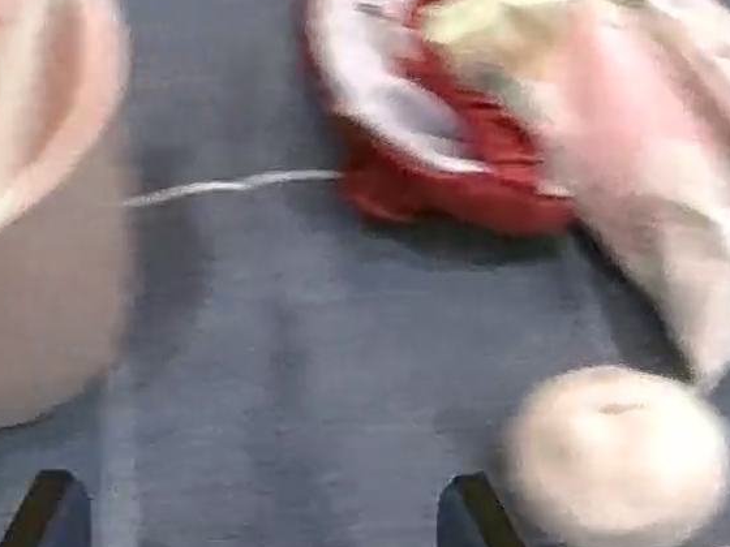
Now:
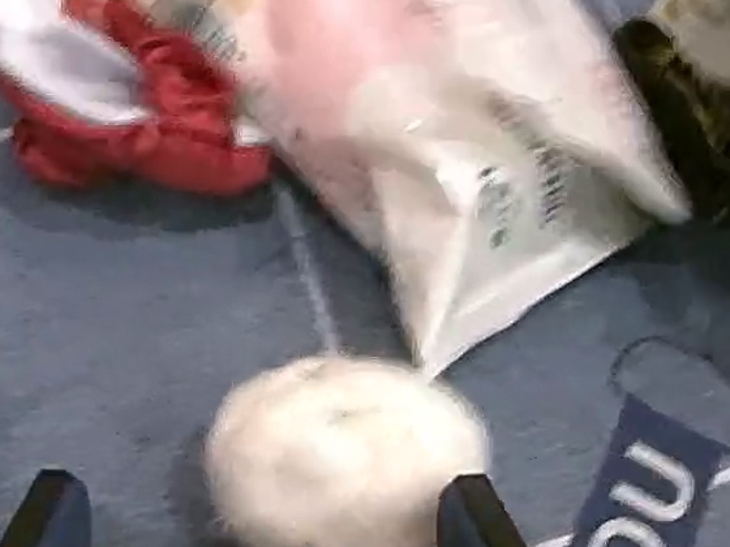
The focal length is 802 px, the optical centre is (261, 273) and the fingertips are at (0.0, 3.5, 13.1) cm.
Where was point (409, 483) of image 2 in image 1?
[678, 482]
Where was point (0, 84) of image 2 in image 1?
[352, 131]
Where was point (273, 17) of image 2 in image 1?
[570, 89]
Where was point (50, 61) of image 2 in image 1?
[395, 114]
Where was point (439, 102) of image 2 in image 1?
[716, 171]
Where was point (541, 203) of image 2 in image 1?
out of view
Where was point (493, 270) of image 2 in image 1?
out of view
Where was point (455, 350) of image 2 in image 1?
[723, 370]
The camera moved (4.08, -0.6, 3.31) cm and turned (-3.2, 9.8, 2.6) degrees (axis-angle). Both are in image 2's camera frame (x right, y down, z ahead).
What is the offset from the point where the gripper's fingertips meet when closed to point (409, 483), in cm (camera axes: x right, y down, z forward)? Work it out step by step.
Same point in image 1: (678, 482)
Lens distortion: too large to triangulate
Depth ≈ 12.3 cm
Right of the camera ≈ 2.4 cm
Down from the camera ≈ 3.4 cm
From the fingertips = (right, down, depth) - fingertips = (2.4, 3.4, 12.3) - (0.0, 3.5, 13.1) = (2.4, -0.1, -0.8) cm
Would closing now pinch that exact spot? maybe
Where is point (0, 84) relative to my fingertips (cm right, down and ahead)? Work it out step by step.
Same point in image 1: (352, 131)
Lens distortion: too large to triangulate
Depth ≈ 15.6 cm
Right of the camera ≈ -5.4 cm
Down from the camera ≈ -3.9 cm
From the fingertips = (right, down, depth) - fingertips = (-5.4, -3.9, 15.6) - (0.0, 3.5, 13.1) = (-5.4, -7.4, 2.5) cm
Would closing now pinch that exact spot? no
